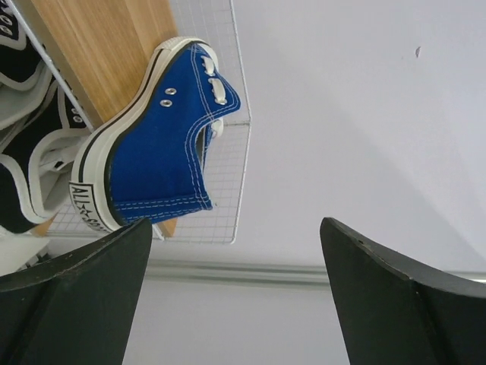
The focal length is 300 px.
### Suppose you trimmed away the right half of the picture. Would most of the shoe at x=137, y=169 remain?
a: yes
b: no
a

### In a horizontally mirrored copy of this shot, the shoe at x=137, y=169 sits on which side of the black sneaker at x=20, y=65, left or right?
a: right
b: left
b

